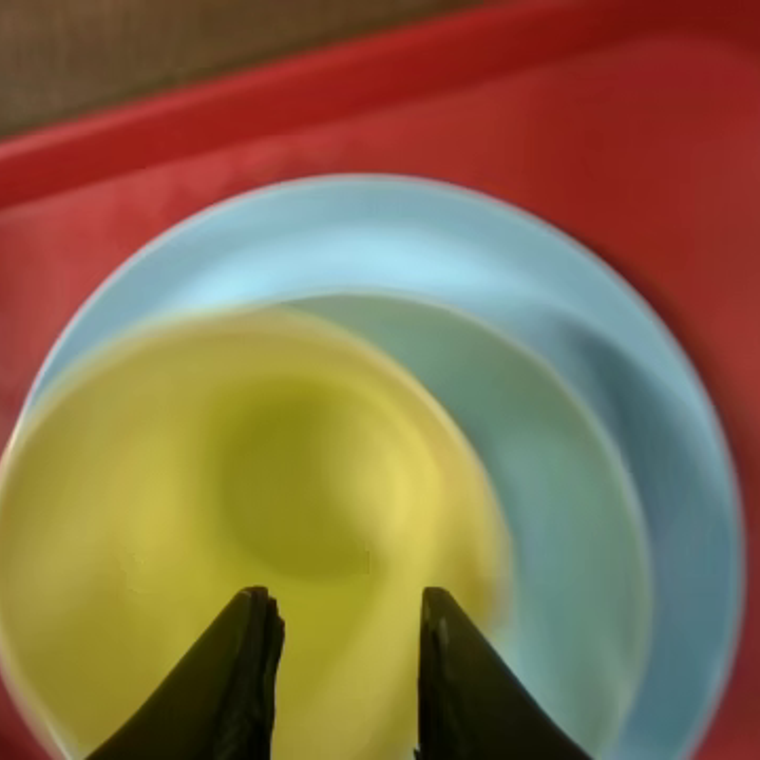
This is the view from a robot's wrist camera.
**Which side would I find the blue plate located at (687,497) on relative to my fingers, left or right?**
Right

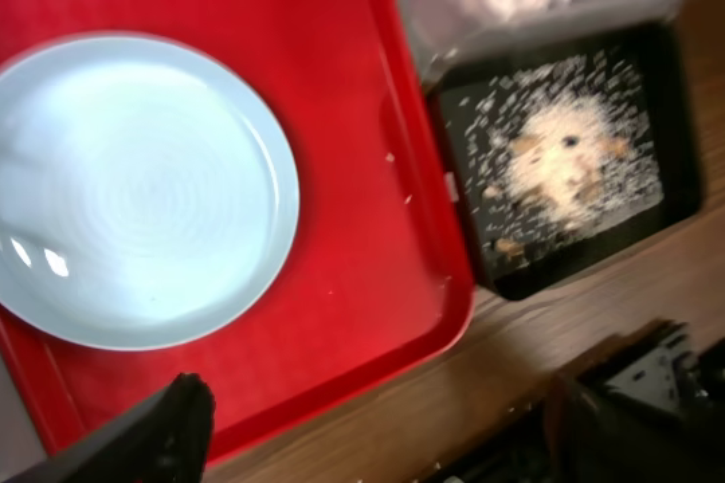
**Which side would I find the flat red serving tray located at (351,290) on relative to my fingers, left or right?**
Left

